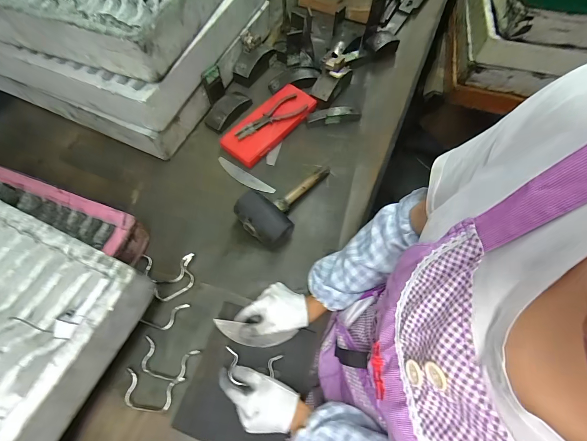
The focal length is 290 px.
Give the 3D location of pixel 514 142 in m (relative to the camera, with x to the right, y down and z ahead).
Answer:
(0.172, -0.060, 0.226)

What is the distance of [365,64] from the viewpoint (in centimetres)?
82.3

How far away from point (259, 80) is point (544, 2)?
0.843 metres

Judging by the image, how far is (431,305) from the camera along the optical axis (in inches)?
9.35

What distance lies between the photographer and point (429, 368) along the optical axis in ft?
0.700

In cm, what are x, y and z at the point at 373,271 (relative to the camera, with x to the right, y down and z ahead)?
(12.5, 8.0, 45.7)

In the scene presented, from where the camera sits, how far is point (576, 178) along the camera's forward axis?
7.19 inches

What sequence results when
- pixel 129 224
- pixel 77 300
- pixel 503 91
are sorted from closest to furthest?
1. pixel 77 300
2. pixel 129 224
3. pixel 503 91

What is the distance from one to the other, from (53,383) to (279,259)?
1.226ft

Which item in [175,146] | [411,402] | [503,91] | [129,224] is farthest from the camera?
[503,91]

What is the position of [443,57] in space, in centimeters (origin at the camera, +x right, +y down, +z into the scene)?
(64.8, -70.6, 125.5)

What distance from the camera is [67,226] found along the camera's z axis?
53.3 cm

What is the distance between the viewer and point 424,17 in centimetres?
94.8

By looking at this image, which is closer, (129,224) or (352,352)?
(352,352)

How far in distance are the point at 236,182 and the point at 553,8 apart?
1.039 metres

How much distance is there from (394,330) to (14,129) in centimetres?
99.9

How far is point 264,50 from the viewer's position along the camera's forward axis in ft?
2.655

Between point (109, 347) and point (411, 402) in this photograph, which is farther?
point (109, 347)

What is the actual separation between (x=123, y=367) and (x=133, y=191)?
35.6 centimetres

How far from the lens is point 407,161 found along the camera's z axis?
5.315 ft

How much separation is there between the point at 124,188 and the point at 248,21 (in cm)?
54.3

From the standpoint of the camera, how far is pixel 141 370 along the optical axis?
48.7 cm

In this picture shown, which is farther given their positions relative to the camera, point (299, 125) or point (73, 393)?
point (299, 125)
